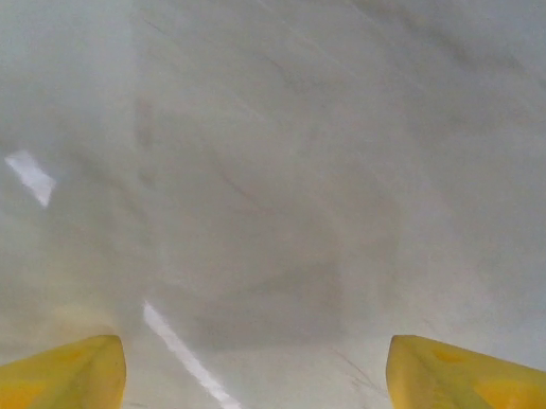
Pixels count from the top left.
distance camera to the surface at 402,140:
9 cm
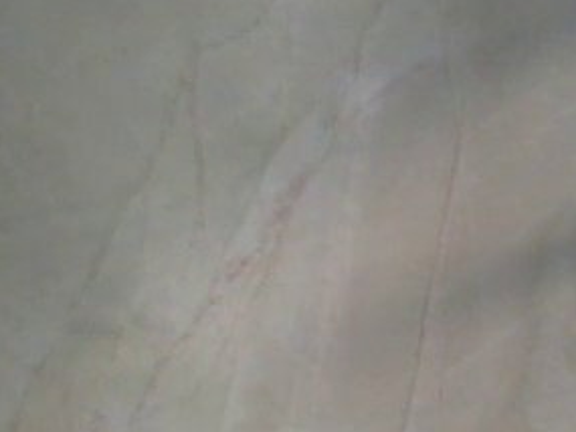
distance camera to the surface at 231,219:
18 cm
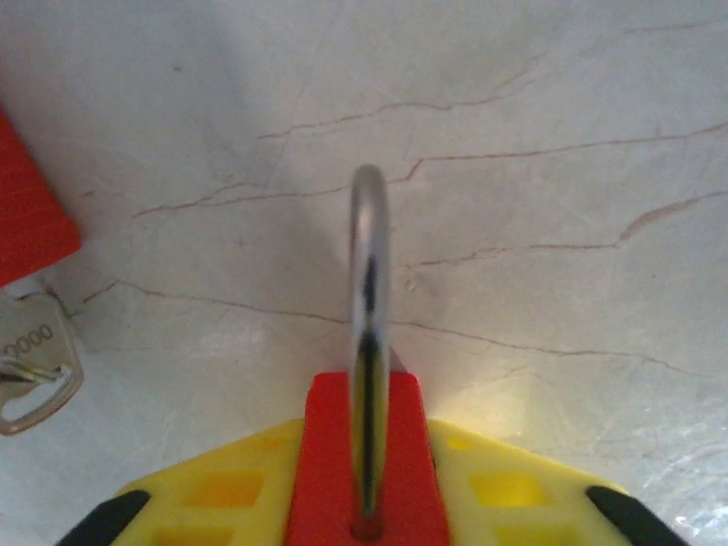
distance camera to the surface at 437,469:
7 cm
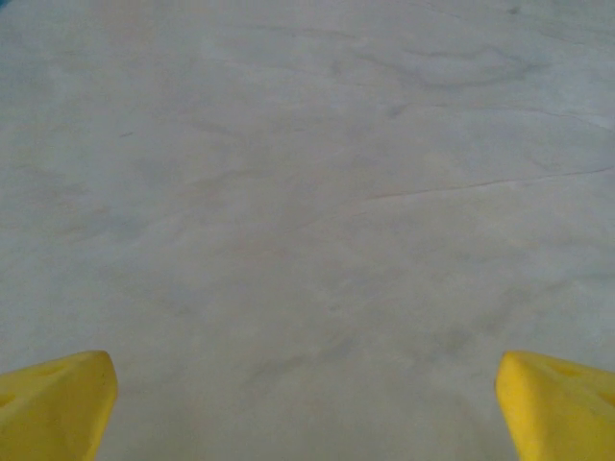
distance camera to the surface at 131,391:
12 cm
